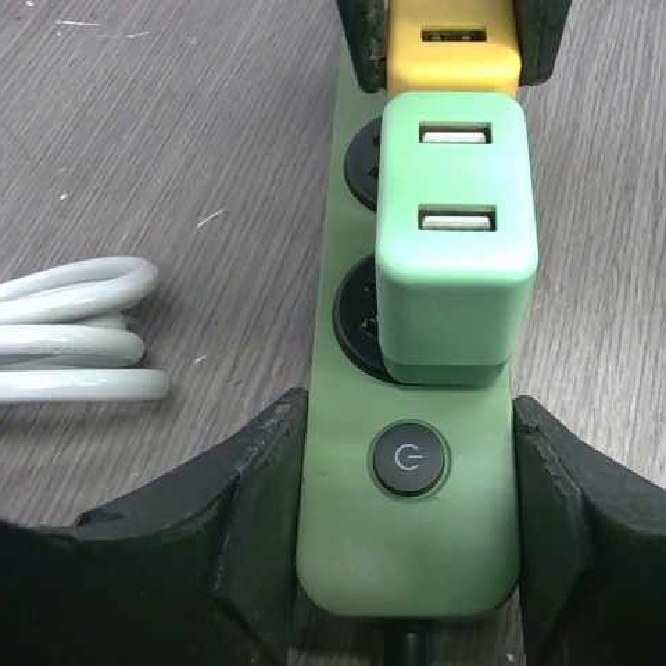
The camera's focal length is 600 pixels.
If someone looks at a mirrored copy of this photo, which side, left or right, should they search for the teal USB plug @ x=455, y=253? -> left
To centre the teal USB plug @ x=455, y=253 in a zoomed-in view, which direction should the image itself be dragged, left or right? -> left
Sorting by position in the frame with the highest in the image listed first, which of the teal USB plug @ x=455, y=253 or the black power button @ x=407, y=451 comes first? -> the teal USB plug
